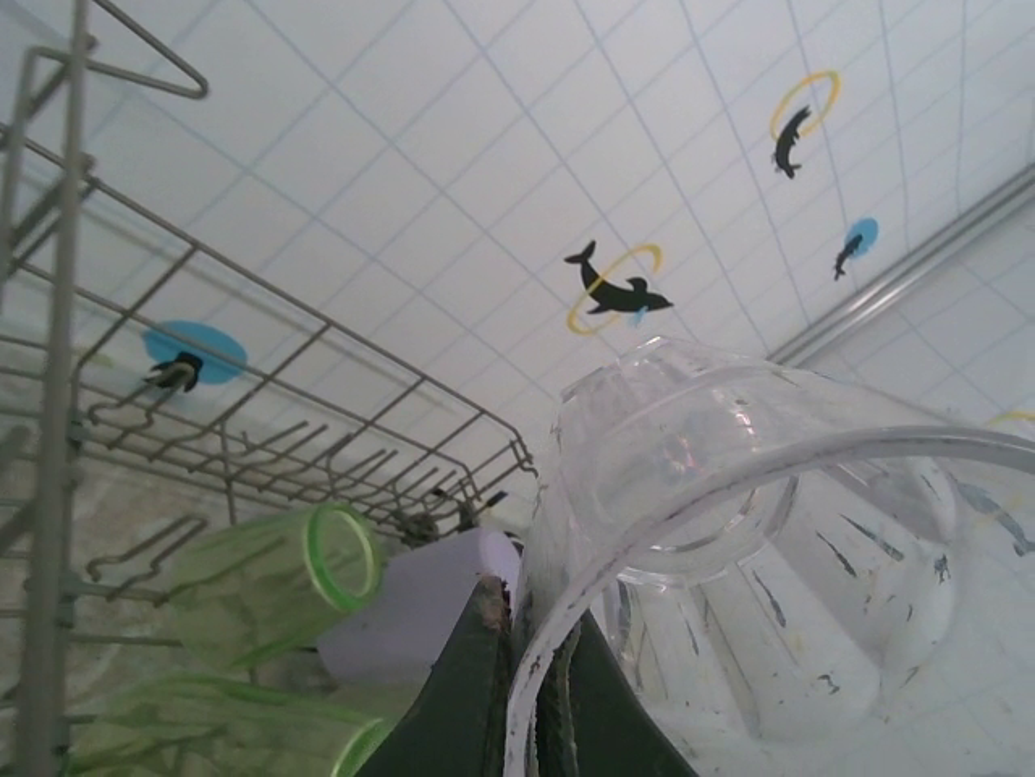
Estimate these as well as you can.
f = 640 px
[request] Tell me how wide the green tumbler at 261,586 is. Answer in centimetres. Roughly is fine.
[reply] roughly 7 centimetres
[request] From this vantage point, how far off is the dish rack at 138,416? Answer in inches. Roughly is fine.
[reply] 19 inches from the camera.
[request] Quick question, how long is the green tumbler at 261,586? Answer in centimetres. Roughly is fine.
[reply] That's around 11 centimetres.
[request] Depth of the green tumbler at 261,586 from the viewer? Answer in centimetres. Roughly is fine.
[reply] 34 centimetres, roughly.
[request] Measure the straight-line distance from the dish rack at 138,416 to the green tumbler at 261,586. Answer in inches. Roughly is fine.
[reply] 9 inches
